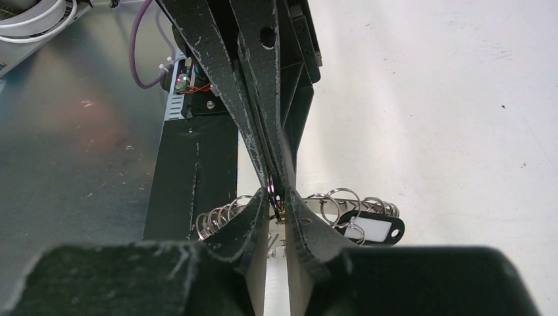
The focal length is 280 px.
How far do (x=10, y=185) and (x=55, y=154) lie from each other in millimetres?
74

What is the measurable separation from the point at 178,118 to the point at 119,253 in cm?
47.0

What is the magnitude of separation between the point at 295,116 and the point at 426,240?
27.4 centimetres

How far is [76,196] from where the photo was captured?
16.33 inches

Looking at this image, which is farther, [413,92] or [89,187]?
[413,92]

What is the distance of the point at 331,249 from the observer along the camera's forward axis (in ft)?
0.24

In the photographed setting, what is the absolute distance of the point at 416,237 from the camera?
0.35 m

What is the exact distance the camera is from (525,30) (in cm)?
51.4

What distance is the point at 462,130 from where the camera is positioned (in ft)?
1.39

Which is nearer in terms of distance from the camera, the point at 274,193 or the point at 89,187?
the point at 274,193

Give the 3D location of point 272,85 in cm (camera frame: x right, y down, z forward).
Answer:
(-0.3, -3.6, 13.7)

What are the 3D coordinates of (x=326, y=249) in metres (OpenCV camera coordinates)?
(0.012, 0.023, 0.072)

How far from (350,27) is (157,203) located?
471mm

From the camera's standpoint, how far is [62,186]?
16.72 inches

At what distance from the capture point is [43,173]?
438 millimetres

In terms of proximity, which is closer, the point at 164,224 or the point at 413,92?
the point at 164,224

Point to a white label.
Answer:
(370, 230)

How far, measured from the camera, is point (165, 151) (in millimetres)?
441
